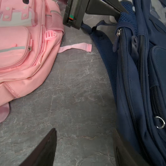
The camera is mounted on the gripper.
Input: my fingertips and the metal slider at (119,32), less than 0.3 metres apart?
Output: yep
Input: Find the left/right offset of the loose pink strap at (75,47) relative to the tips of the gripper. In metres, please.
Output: 0.028 metres left
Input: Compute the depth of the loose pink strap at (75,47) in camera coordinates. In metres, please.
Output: 0.326 metres
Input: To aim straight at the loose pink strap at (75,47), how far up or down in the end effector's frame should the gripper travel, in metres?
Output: 0.041 metres up
